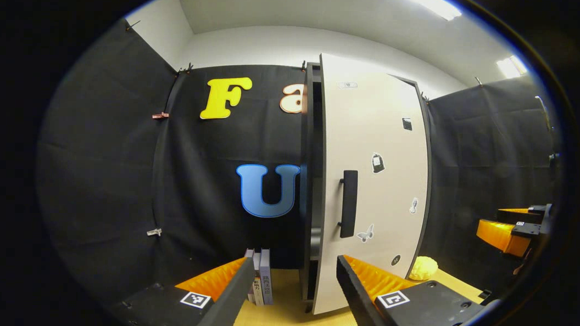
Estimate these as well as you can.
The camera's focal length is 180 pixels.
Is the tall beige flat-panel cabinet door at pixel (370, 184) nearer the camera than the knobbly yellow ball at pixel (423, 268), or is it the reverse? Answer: tall beige flat-panel cabinet door
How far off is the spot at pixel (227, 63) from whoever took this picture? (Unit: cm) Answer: 92.8
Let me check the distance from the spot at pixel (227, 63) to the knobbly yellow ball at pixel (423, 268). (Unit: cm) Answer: 171.8
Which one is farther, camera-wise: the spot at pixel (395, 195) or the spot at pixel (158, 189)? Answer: spot at pixel (158, 189)
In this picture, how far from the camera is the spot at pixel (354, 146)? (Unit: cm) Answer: 36.7
